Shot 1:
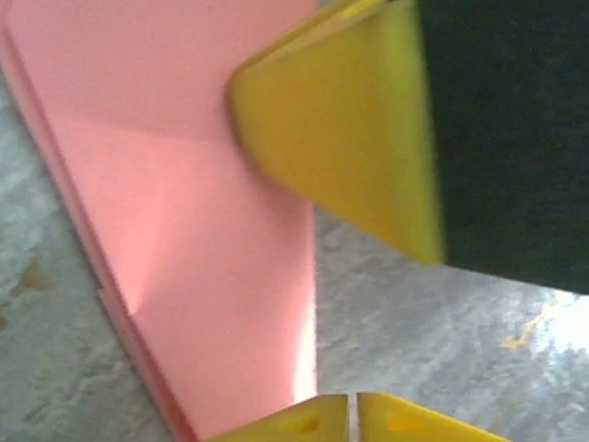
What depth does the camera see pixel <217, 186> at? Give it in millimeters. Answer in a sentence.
In camera coordinates, pixel <217, 186> has a depth of 101 mm.
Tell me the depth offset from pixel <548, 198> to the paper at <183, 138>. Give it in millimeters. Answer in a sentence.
The depth gap between pixel <548, 198> and the farther paper at <183, 138> is 25 mm.
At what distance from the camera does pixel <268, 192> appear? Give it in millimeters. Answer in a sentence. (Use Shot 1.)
Pixel <268, 192> sits 107 mm from the camera.
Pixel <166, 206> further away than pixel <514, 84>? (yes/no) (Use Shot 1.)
Yes.
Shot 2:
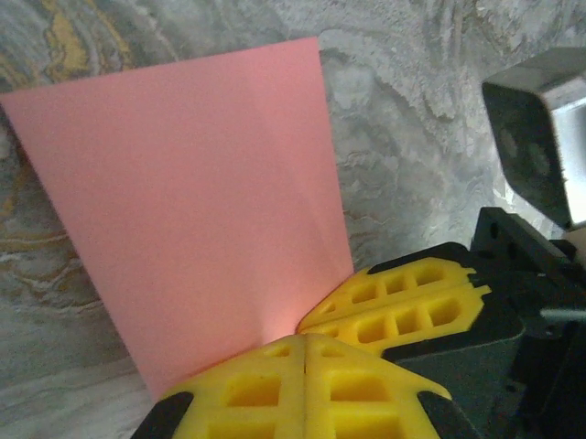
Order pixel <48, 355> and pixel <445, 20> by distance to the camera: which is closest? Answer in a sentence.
For pixel <48, 355> versus pixel <445, 20>, closer to the camera is pixel <48, 355>.
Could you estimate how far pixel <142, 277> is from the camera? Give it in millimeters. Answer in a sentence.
The camera is separated from pixel <142, 277> by 86 mm.
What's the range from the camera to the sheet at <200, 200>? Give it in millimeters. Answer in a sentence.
The depth of the sheet at <200, 200> is 94 mm.
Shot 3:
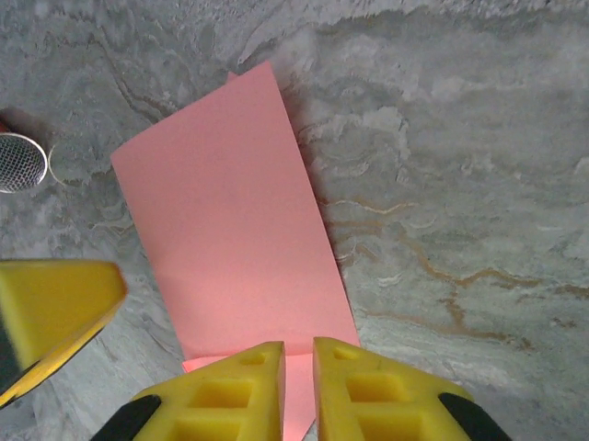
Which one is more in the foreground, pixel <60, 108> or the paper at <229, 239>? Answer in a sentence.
Comparing pixel <60, 108> and the paper at <229, 239>, the smaller distance from the camera belongs to the paper at <229, 239>.
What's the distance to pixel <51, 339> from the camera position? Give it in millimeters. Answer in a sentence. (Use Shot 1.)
Measured from the camera, pixel <51, 339> is 90 mm away.
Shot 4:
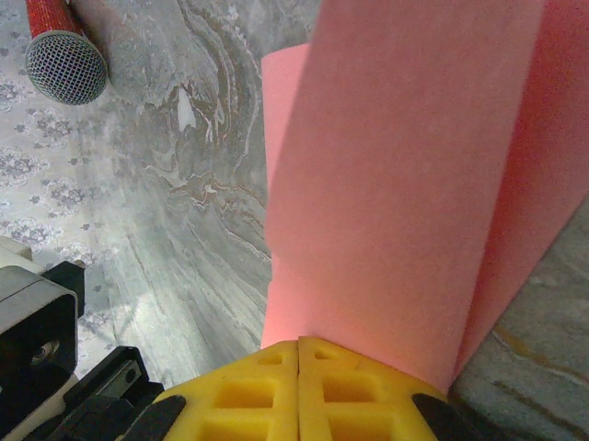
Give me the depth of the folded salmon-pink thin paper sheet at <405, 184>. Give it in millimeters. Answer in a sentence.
Relative to the camera, the folded salmon-pink thin paper sheet at <405, 184> sits at a depth of 63 mm.
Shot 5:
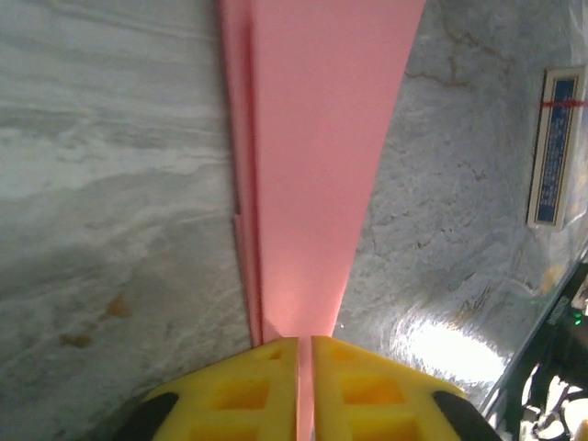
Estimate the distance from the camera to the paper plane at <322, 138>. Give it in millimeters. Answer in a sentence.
The photo places the paper plane at <322, 138> at a depth of 91 mm.
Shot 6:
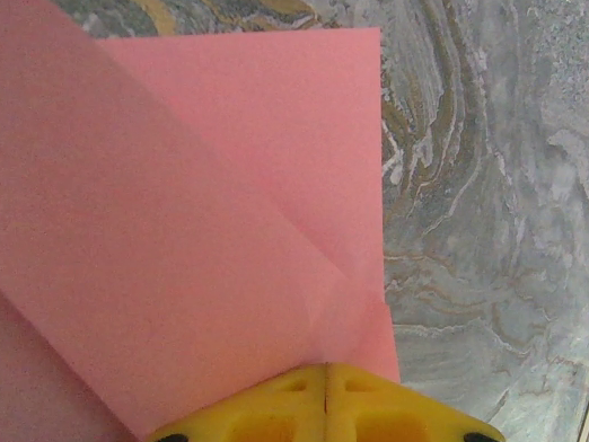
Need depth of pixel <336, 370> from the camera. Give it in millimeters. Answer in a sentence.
In this image, the depth of pixel <336, 370> is roughly 84 mm.
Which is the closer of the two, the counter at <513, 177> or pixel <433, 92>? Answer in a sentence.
Between the counter at <513, 177> and pixel <433, 92>, the one more in the foreground is pixel <433, 92>.
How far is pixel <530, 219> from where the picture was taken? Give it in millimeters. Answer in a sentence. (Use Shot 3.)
Pixel <530, 219> is at a depth of 84 mm.
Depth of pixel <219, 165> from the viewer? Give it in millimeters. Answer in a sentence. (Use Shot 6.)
Pixel <219, 165> is at a depth of 68 mm.
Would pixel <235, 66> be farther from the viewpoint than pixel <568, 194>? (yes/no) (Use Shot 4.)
Yes.
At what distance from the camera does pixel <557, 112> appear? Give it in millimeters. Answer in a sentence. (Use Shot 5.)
The distance from the camera to pixel <557, 112> is 193 mm.
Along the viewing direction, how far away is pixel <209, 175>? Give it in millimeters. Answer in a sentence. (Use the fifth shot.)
Pixel <209, 175> appears at a camera distance of 71 mm.
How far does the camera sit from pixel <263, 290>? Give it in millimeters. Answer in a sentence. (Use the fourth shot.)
The camera's distance to pixel <263, 290> comes out to 121 mm.
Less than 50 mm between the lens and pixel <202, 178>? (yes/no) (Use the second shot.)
No.
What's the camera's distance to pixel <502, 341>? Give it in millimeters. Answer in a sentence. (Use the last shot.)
The camera depth at pixel <502, 341> is 157 mm.
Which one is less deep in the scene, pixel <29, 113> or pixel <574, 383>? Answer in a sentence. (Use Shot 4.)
In the depth comparison of pixel <29, 113> and pixel <574, 383>, the closer one is pixel <574, 383>.
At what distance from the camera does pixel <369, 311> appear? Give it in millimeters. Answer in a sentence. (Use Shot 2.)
The camera sees pixel <369, 311> at a depth of 123 mm.
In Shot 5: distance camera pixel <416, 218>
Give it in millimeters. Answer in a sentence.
Pixel <416, 218> lies at roughly 128 mm from the camera.
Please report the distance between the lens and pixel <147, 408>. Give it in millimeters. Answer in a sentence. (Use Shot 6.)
Pixel <147, 408> is at a depth of 66 mm.
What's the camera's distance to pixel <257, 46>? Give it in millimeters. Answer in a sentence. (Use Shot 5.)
The distance from the camera to pixel <257, 46> is 75 mm.
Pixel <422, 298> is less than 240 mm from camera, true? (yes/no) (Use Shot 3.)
Yes.
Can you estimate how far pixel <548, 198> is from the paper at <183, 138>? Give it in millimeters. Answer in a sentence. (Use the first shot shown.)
The straight-line distance between the paper at <183, 138> and pixel <548, 198> is 56 mm.
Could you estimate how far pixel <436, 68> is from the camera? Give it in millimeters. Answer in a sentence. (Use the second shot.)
The distance between the lens and pixel <436, 68> is 174 mm.
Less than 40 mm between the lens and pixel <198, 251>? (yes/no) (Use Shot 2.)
No.
